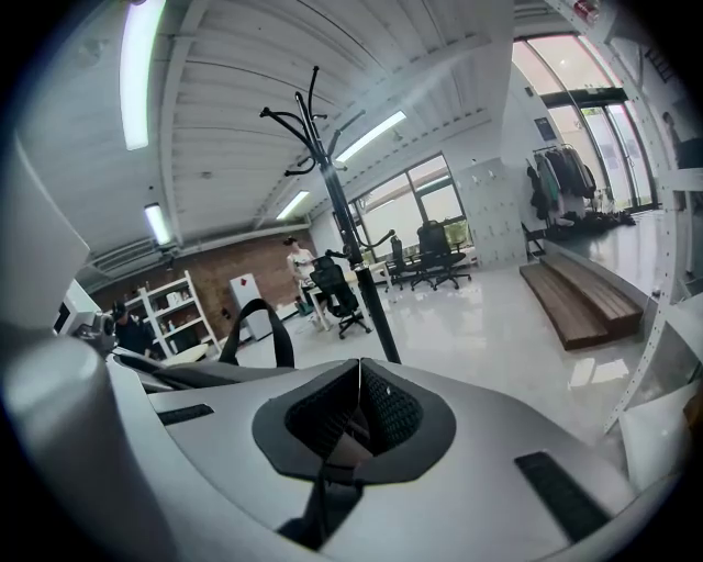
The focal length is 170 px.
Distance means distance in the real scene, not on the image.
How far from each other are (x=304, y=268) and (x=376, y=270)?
3.663ft

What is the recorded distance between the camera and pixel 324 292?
86.18 inches

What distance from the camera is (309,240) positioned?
5.202 metres

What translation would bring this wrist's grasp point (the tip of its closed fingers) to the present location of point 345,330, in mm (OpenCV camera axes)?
(-203, 703, 2316)

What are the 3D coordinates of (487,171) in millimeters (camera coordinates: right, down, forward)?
(2076, -1777, 2005)

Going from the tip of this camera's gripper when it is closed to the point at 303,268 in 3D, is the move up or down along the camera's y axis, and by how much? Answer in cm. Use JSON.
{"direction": "up", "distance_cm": 24.8}

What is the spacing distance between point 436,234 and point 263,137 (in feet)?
9.879

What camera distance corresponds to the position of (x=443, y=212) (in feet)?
10.503

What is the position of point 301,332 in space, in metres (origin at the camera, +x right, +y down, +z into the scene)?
(-1.114, 0.989, 3.015)

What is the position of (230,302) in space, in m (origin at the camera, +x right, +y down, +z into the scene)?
(-3.036, 0.510, 3.301)

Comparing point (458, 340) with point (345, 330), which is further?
point (345, 330)

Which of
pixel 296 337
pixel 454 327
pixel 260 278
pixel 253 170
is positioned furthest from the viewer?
pixel 260 278

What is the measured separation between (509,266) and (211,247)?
596.1 cm

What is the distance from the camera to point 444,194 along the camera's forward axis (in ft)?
10.067

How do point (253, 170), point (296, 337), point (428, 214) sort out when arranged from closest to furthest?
point (253, 170), point (296, 337), point (428, 214)

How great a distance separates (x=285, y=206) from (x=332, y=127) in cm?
187.6

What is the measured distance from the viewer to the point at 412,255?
11.003ft

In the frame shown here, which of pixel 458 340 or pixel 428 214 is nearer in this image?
pixel 458 340

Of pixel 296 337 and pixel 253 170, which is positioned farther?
pixel 296 337

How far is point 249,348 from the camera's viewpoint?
3.038 m

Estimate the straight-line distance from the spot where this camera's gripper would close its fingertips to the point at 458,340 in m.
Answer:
1.584

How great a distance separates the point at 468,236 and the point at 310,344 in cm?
356.0

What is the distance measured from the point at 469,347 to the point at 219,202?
13.518 feet

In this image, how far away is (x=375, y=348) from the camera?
1.722 m

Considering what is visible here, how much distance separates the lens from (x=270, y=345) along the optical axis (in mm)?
2864

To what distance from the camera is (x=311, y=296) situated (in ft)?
8.385

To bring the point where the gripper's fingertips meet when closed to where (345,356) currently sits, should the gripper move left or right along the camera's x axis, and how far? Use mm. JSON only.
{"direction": "left", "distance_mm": 149}
